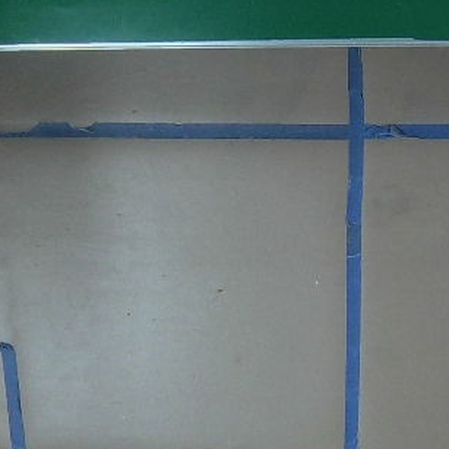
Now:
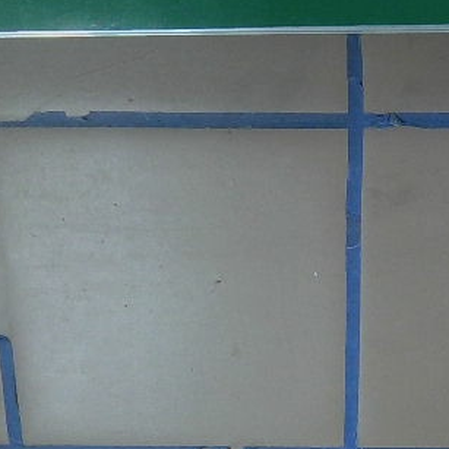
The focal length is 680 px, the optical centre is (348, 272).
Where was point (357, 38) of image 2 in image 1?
[358, 51]
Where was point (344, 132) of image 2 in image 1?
[345, 143]
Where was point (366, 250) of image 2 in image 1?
[366, 260]
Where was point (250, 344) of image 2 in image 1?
[252, 352]
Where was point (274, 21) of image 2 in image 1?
[276, 35]
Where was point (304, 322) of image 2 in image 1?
[305, 330]
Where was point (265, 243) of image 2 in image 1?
[266, 252]
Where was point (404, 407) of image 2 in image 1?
[404, 415]
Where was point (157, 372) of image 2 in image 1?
[159, 380]
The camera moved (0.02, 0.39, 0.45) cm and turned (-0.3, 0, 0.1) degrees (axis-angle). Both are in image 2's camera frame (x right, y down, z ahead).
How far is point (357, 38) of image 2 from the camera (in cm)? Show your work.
In image 1: (358, 51)
Lens distortion: small
Corrected for the turn = (358, 51) rotated by (0.3, 0, -0.1) degrees = (358, 47)
Disparity in y = 47 - 38 = 9 px, too small to triangulate
Depth by eye ~ 43.4 cm
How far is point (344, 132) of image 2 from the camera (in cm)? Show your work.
In image 1: (345, 143)
Lens distortion: small
Corrected for the turn = (345, 143) rotated by (0.3, 0, -0.1) degrees = (345, 139)
Disparity in y = 139 - 132 = 7 px, too small to triangulate
Depth by eye ~ 44.8 cm
